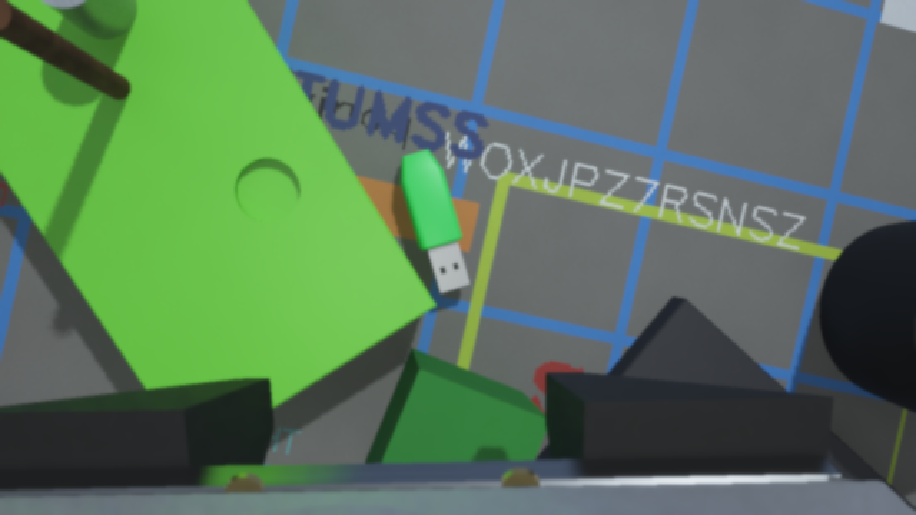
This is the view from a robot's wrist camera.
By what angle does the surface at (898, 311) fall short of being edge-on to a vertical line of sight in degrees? 1
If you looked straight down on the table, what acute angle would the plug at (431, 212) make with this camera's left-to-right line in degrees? 74
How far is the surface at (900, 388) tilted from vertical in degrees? 2
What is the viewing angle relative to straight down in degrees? 7
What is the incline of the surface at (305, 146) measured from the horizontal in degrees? 0
